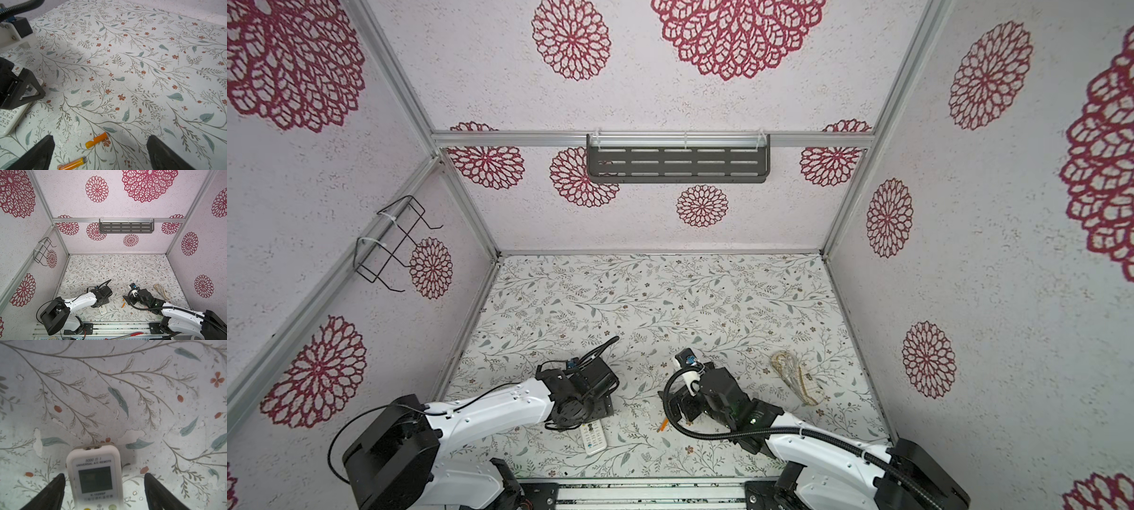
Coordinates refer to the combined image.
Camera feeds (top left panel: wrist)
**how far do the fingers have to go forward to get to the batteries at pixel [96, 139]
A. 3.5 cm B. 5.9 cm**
B. 5.9 cm

